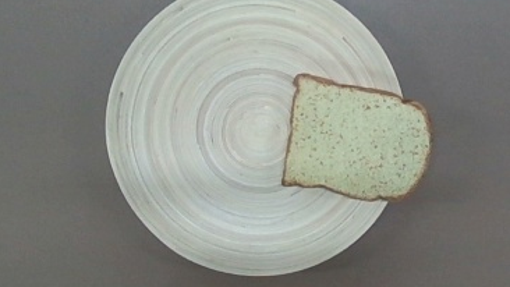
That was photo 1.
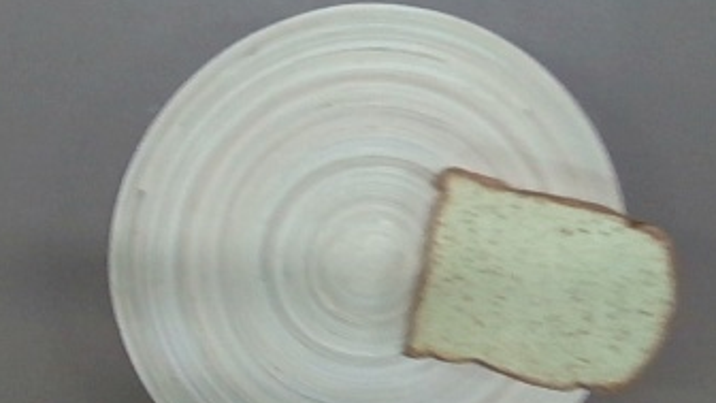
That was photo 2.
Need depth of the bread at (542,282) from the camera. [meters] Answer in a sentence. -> Looking through the camera, the bread at (542,282) is about 0.473 metres away.
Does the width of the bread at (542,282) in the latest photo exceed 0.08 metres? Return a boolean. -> True
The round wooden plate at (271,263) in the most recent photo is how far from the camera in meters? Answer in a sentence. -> The scene depth at the round wooden plate at (271,263) in the most recent photo is 0.505 metres.
